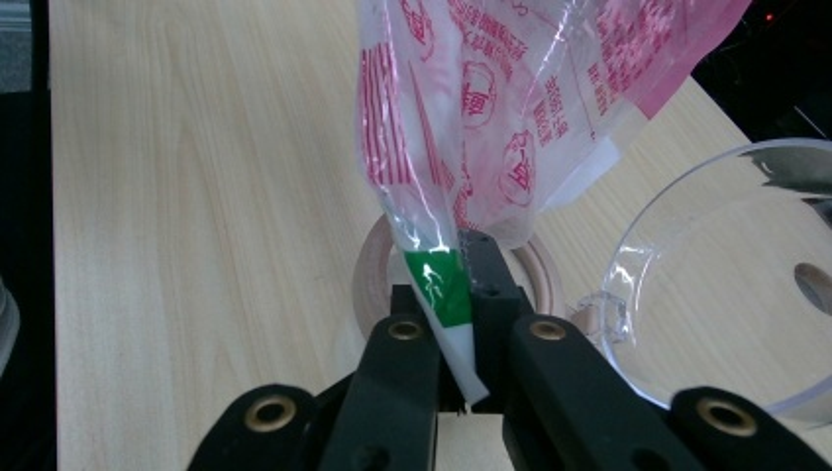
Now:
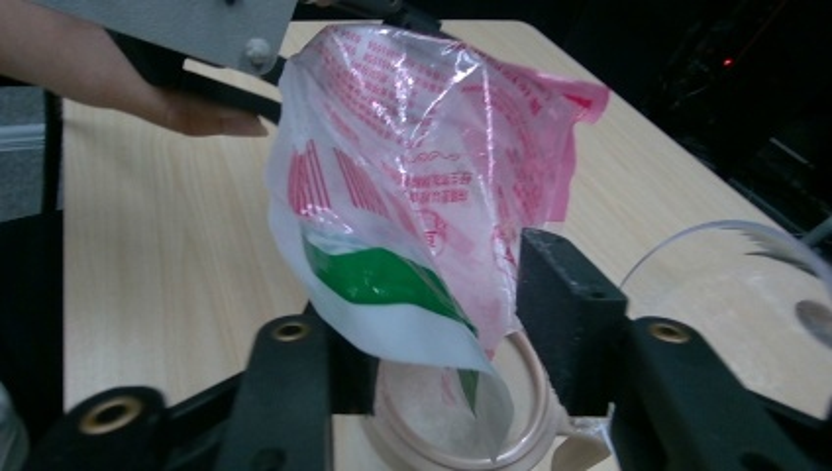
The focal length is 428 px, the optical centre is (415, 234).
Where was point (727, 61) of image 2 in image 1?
[768, 16]
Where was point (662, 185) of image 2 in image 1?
[682, 131]
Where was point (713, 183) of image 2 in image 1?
[735, 136]
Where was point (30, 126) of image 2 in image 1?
[16, 5]
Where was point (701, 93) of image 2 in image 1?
[734, 49]
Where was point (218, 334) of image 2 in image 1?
[212, 226]
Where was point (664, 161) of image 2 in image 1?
[688, 108]
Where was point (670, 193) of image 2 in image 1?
[689, 140]
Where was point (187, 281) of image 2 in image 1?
[182, 169]
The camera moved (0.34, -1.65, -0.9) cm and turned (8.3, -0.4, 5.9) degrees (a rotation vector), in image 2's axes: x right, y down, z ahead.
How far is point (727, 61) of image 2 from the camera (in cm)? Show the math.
Match in image 1: (768, 16)
Lens distortion: small
With the camera's turn undone = (768, 16) rotated by (-8.3, 0.4, -5.9) degrees = (730, 56)
Disparity in y = 56 - 61 = -5 px, too small to triangulate
Depth ≈ 165.6 cm
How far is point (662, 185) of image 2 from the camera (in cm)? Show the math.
Match in image 1: (682, 131)
Lens distortion: small
With the camera's turn undone = (682, 131) rotated by (-8.3, 0.4, -5.9) degrees = (670, 168)
Disparity in y = 168 - 185 = -17 px
Pixels from centre = 168 - 234 = -66 px
Depth = (focal length * move down - pixels from centre * move ahead) / disparity = (428 * (-1.65) - (-66) * (-0.9)) / (-17) = (-706.2 - 59.4) / (-17) = -765.6 / (-17) = 45.0 cm
